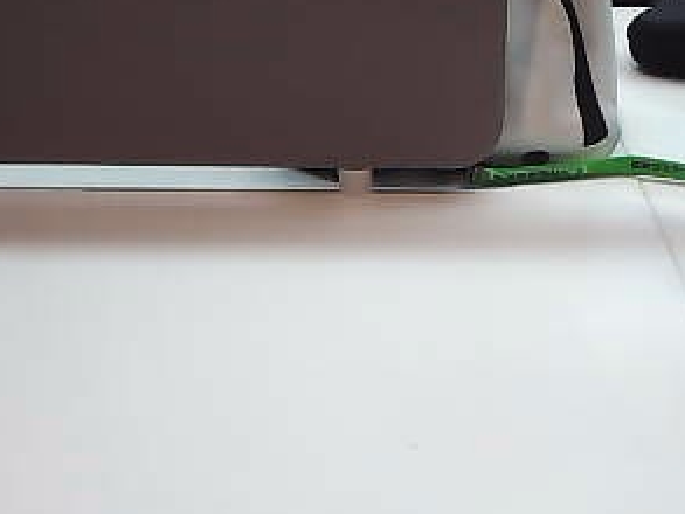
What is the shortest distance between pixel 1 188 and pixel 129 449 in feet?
1.213

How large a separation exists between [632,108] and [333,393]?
542mm

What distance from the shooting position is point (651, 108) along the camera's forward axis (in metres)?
0.919

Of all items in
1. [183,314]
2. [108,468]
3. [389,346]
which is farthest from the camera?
[183,314]

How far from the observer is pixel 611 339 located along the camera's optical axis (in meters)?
0.523

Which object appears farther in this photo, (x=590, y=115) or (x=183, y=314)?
(x=590, y=115)

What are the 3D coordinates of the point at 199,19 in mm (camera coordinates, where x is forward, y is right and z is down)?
(697, -92, -154)

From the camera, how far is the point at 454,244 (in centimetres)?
64.6

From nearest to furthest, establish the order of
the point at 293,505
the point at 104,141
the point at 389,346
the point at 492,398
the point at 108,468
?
the point at 293,505, the point at 108,468, the point at 492,398, the point at 389,346, the point at 104,141

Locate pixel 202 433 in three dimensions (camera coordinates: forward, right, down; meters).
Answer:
(0.461, -0.060, 0.075)

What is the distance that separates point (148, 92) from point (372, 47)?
0.154 m

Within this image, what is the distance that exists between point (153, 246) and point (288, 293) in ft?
0.377

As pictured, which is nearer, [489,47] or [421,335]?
[421,335]

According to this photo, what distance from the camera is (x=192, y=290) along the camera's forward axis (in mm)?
594

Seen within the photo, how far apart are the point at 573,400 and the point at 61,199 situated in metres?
0.411

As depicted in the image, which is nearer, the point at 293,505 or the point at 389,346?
the point at 293,505

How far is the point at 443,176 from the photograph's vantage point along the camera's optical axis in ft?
2.484

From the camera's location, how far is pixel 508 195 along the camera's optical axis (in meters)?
0.722

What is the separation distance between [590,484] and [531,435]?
40 mm

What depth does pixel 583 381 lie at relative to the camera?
0.488 m

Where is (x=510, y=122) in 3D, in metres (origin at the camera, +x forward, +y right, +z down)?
(0.745, 0.119, -0.095)

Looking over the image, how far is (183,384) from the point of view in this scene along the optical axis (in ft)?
1.641

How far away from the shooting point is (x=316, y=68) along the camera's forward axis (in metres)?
0.703
